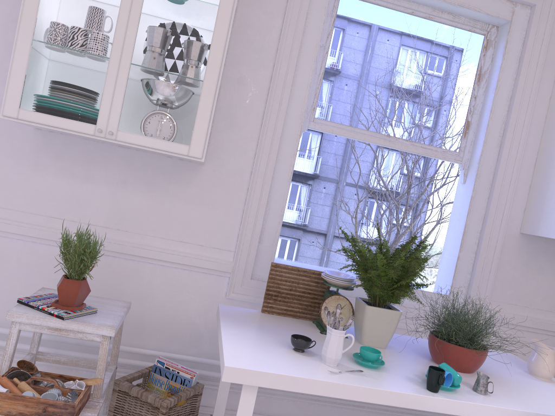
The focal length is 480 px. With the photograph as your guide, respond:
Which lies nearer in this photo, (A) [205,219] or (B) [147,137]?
(B) [147,137]

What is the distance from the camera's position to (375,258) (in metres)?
1.90

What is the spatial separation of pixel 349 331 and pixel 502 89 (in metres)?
1.61

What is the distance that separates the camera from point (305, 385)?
1.52 metres

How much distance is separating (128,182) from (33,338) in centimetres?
83

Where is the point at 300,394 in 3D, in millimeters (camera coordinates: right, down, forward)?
(124, 999, 2579)

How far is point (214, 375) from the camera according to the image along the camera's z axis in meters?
2.44

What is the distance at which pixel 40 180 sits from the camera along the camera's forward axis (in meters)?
2.32

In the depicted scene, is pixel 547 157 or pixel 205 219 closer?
pixel 205 219

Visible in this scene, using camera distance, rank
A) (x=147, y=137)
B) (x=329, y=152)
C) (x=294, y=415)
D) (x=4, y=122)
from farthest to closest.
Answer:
(x=329, y=152), (x=294, y=415), (x=4, y=122), (x=147, y=137)

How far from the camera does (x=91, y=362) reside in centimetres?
219

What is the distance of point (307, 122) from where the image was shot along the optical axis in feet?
8.62

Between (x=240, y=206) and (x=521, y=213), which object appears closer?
(x=240, y=206)

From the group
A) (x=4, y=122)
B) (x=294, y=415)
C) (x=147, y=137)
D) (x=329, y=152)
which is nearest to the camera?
(x=147, y=137)

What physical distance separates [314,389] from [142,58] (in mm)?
1438

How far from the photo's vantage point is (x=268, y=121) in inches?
96.7

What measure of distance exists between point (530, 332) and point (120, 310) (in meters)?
2.26

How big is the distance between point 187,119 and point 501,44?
73.2 inches

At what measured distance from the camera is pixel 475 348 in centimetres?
197

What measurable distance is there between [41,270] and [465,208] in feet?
7.46

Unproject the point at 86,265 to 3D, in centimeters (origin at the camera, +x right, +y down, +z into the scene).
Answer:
(-75, 23, 188)

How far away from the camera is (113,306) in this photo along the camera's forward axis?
2.11 m

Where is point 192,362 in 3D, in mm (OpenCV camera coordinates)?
(-430, 776, 2420)
